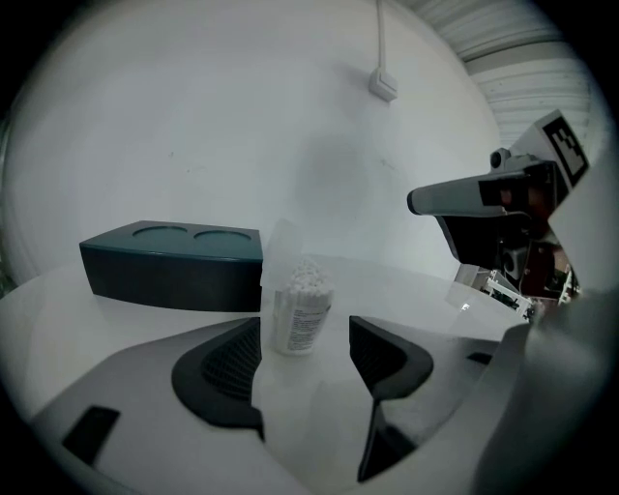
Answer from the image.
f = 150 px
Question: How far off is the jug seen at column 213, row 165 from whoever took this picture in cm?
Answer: not visible

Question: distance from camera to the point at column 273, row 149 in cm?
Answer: 29.9

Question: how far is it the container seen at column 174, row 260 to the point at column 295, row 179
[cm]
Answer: 30.1

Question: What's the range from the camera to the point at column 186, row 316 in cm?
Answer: 12.6

